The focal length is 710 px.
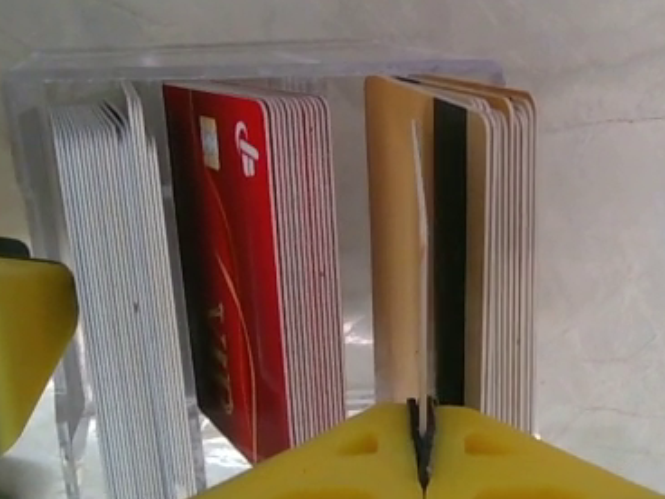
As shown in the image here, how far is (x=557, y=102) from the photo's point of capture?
0.184m

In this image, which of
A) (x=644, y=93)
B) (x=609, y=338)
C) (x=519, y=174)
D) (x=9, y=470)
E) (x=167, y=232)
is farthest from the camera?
(x=9, y=470)

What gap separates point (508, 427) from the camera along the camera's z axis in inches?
3.26

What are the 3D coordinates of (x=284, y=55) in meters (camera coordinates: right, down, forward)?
(-0.012, -0.051, 0.186)

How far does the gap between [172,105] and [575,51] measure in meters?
0.104

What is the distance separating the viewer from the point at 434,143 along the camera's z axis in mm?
118

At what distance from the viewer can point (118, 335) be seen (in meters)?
0.151

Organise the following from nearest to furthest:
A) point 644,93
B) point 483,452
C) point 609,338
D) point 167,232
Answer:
point 483,452 → point 167,232 → point 644,93 → point 609,338

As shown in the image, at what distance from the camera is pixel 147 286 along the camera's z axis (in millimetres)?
149

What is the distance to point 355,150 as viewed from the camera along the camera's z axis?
0.632 feet

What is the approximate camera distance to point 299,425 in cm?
14.8

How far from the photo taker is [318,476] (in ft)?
0.246

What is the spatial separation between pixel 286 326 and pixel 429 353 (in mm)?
28

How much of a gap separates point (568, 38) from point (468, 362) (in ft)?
0.327

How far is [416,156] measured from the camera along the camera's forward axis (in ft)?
0.398

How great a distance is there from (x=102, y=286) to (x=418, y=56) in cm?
9.5

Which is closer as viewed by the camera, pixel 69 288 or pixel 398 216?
pixel 398 216

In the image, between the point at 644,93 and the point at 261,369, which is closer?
the point at 261,369

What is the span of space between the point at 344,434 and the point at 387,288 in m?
0.065

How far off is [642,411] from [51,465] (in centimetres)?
17.9

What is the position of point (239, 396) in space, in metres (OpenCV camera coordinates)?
(-0.020, 0.032, 0.163)

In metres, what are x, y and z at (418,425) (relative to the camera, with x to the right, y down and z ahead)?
(0.010, 0.020, 0.084)

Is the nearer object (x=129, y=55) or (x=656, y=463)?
(x=129, y=55)
